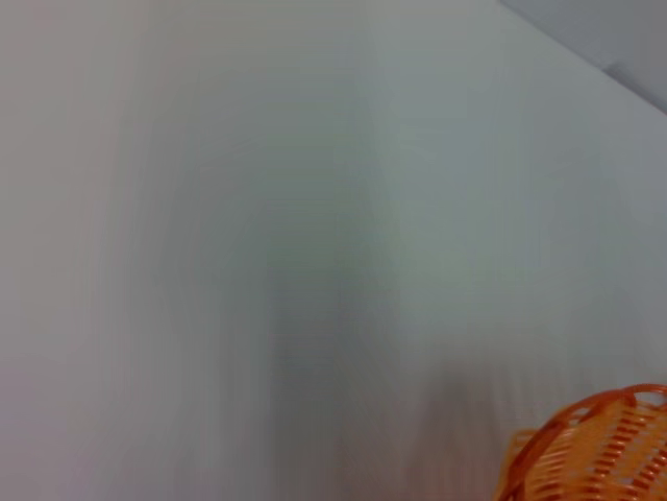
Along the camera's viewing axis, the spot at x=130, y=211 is 19.6cm out.
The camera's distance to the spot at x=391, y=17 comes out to 32.2cm.
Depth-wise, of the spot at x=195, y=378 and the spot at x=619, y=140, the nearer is the spot at x=195, y=378.
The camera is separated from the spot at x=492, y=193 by 33.2cm.
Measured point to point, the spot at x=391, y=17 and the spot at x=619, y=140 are 23.4cm apart.
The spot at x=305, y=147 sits 25.4cm from the camera.
